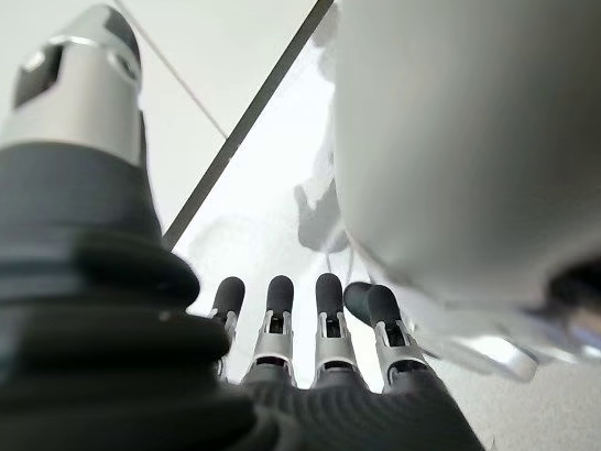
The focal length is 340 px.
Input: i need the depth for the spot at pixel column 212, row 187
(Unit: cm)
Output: 62
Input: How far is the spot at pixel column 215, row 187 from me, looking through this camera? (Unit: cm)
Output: 62
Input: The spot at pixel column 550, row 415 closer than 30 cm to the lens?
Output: nope
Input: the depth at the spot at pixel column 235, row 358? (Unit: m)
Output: 0.58
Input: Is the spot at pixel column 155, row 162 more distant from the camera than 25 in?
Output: nope
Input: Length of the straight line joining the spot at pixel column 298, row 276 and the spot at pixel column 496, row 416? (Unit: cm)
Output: 41
